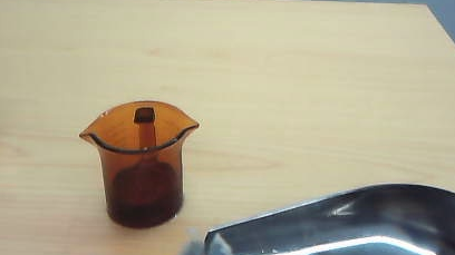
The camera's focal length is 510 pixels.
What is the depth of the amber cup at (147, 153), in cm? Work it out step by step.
Physical span ~ 8.0 cm
Edges: (129, 103), (171, 217)
Span in pixels = sqrt((171 - 129)**2 + (217 - 103)**2) = 121 px
Depth = focal length * physical span / span in pixels = 510 * 8.0 / 121 = 33.7 cm
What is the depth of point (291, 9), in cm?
69.5
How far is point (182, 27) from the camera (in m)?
0.63
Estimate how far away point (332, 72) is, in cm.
53.0
